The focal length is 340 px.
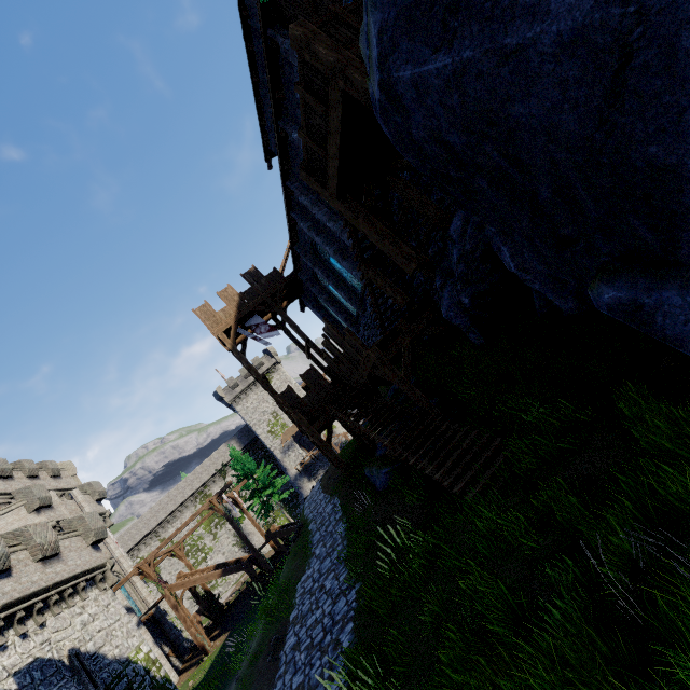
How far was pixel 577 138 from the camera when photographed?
7.84ft

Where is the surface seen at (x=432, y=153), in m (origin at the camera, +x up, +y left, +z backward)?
(1.92, -0.88, -3.46)

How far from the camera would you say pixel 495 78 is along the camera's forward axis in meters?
2.42

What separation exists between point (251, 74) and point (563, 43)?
2064cm

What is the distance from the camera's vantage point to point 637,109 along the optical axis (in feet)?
6.73

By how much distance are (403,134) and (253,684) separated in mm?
13209

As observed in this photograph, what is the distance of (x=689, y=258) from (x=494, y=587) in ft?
16.9

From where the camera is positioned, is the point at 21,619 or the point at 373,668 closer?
the point at 373,668

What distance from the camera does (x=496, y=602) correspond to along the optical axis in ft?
16.8

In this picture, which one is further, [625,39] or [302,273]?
[302,273]

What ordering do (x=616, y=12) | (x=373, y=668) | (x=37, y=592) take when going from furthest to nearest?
(x=37, y=592) > (x=373, y=668) > (x=616, y=12)

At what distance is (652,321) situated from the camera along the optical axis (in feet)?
10.6

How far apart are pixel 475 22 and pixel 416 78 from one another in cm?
59

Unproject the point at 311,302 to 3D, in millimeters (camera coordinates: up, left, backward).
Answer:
(3250, 2592, -26328)

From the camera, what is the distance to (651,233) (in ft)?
9.14

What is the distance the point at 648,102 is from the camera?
2.00 m

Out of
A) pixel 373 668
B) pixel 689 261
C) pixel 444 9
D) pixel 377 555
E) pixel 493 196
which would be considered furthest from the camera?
pixel 377 555

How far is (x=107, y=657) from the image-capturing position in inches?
647

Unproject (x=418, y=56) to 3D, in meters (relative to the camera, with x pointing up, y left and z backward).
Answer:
(2.24, -0.57, -2.68)

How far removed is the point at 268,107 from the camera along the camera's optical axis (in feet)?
62.4

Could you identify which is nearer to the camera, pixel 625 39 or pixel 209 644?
pixel 625 39

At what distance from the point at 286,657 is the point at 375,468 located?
225 inches

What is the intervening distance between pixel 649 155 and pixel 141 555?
2519 inches
